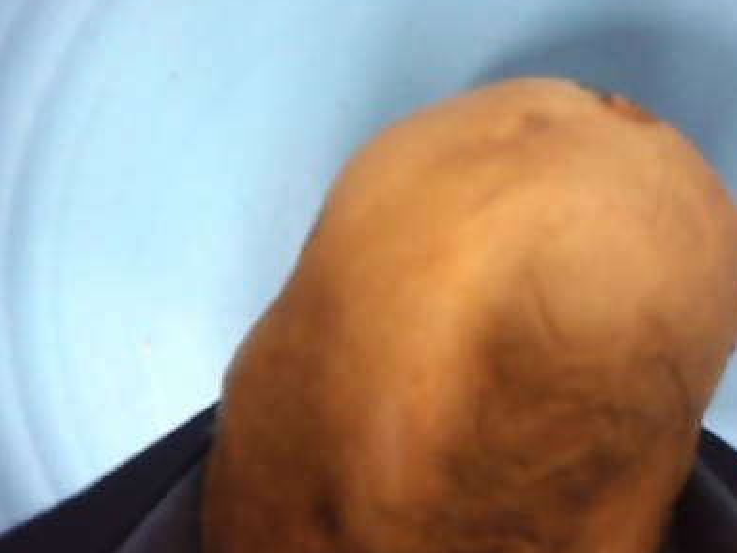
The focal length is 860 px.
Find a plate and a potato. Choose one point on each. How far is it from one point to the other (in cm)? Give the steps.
Plate: pixel (44, 175), depth ~ 13.8 cm
Potato: pixel (485, 385), depth ~ 7.9 cm
Offset in the image plane ~ 7.2 cm
Depth offset = 13.8 - 7.9 = 5.9 cm
Total distance = sqrt(offset in the image plane**2 + depth offset**2) = sqrt(7.2**2 + 5.9**2) = 9.3 cm
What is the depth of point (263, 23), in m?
0.13
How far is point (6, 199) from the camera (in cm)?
13.9
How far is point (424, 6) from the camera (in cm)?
12.9
